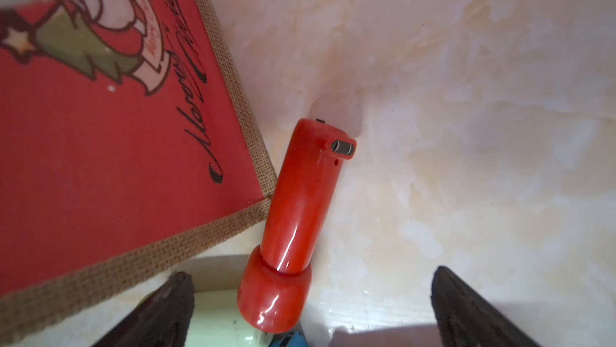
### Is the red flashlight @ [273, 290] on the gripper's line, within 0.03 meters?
no

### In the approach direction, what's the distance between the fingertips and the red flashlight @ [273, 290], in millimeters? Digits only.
34

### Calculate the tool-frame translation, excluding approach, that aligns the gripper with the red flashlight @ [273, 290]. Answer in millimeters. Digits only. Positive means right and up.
[-24, -53]

